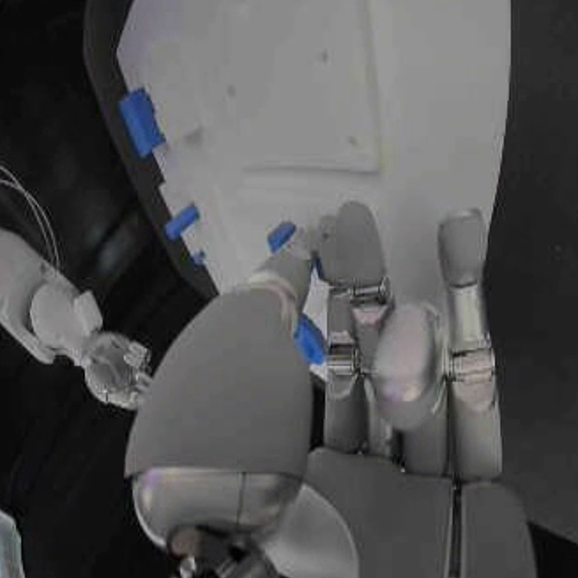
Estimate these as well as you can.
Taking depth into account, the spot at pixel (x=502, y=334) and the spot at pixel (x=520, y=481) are 17.2 centimetres apart.
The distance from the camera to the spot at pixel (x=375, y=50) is 7.2 centimetres.
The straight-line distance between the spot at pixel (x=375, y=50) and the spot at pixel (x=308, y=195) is 7.6 centimetres.
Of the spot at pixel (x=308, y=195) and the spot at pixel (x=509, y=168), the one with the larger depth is the spot at pixel (x=308, y=195).
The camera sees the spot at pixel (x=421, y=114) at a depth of 7.4 centimetres.
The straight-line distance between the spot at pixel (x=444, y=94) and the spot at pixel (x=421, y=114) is 1.1 centimetres.
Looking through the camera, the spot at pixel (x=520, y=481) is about 12.7 centimetres away.
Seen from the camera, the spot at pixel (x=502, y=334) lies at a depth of 9.4 centimetres.
